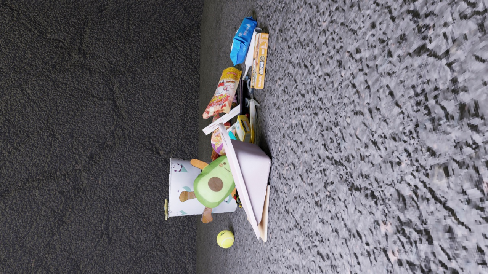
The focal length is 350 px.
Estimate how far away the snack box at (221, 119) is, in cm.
127.3
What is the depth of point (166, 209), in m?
1.27
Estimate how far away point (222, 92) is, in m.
1.26
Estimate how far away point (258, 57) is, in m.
0.99
